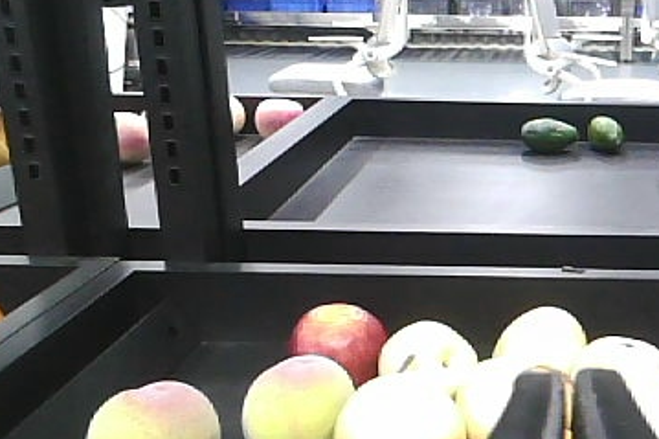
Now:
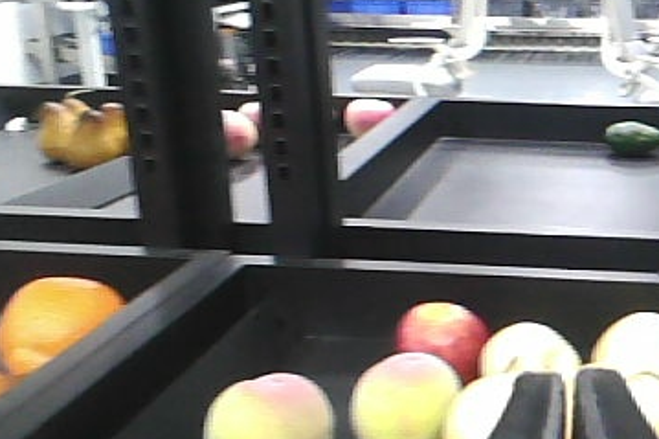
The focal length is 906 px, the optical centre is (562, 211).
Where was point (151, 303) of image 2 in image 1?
[32, 314]
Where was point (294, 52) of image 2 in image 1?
[184, 51]
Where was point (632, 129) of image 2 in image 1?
[546, 126]
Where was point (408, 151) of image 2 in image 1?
[318, 151]
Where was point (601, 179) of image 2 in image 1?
[515, 176]
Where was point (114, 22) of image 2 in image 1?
out of view
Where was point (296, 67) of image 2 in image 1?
[186, 66]
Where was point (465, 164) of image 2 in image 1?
[377, 164]
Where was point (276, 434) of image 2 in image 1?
out of view
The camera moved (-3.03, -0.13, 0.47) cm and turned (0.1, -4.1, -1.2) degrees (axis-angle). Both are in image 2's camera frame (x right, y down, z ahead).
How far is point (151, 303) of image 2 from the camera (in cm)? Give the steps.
Match in image 1: (32, 314)
Lens distortion: too large to triangulate
Depth ~ 74.3 cm
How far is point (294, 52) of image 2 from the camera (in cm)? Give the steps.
Match in image 1: (184, 51)
Lens distortion: small
Without the rotation = (184, 51) rotated by (-0.1, 4.1, 1.2) degrees = (261, 50)
Parallax in x = 261 - 294 = -33 px
Pixels from centre = 261 - 562 = -301 px
Depth = (focal length * move right - pixels from centre * move ahead) / parallax = (906 * (-3.03) - (-301) * 0.47) / (-33) = (-2745.18 - (-141.47)) / (-33) = -2603.71 / (-33) = 78.9 cm
